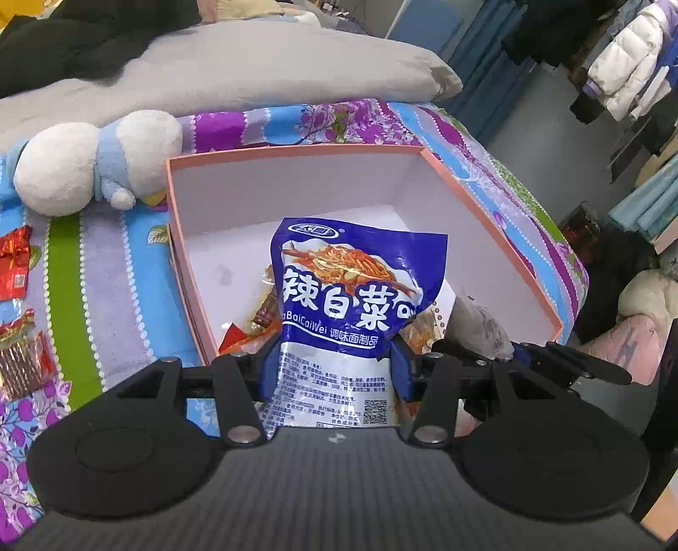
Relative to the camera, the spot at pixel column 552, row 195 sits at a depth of 184.7 centimetres.
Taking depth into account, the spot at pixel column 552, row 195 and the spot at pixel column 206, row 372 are 240.9 centimetres apart.
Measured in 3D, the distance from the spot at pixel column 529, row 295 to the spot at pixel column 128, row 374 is 43.1 centimetres.
